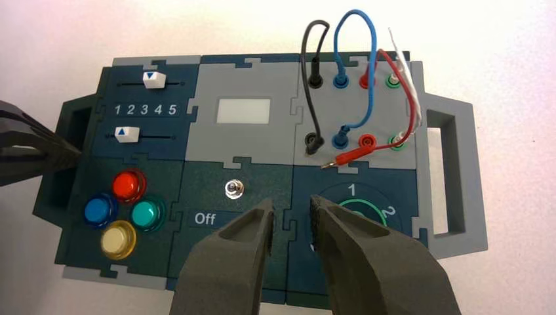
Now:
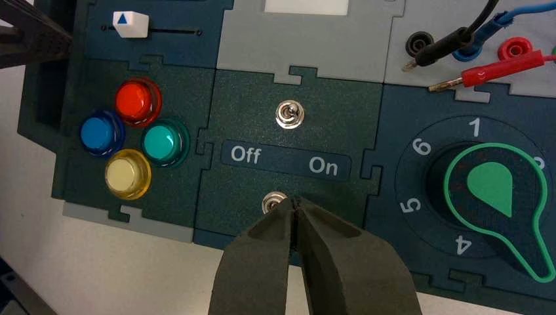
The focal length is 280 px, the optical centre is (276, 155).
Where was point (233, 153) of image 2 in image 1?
[196, 218]
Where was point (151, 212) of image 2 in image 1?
[135, 268]
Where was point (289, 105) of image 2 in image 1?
[233, 183]
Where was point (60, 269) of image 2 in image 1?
out of view
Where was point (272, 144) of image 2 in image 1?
[223, 210]
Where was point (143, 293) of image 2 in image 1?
out of view
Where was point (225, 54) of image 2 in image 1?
[191, 151]
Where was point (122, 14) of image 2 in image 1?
[122, 128]
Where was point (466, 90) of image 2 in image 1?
[344, 167]
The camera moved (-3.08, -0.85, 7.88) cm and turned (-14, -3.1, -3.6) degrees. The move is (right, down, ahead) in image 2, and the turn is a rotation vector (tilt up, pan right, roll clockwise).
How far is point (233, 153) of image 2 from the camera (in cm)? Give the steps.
In image 1: (196, 218)
Lens distortion: small
Corrected for the turn = (196, 218) rotated by (14, 3.1, 3.6) degrees = (212, 144)
Shift in x = 212 - 233 = -21 px
Pixels from centre = 212 - 276 = -64 px
Depth = (focal length * move right - pixels from centre * move ahead) / shift = (280 * (-3.08) - (-64) * 7.88) / (-21) = (-862.4 - (-504.32)) / (-21) = -358.08 / (-21) = 17.1 cm
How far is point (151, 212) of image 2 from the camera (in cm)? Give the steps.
In image 1: (135, 268)
Lens distortion: small
Corrected for the turn = (135, 268) rotated by (14, 3.1, 3.6) degrees = (157, 185)
Shift in y = 185 - 212 = -27 px
Pixels from centre = 185 - 155 = 30 px
Depth = (focal length * move down - pixels from centre * move ahead) / shift = (280 * (-0.85) - 30 * 7.88) / (-27) = (-238 - 236.4) / (-27) = -474.4 / (-27) = 17.6 cm
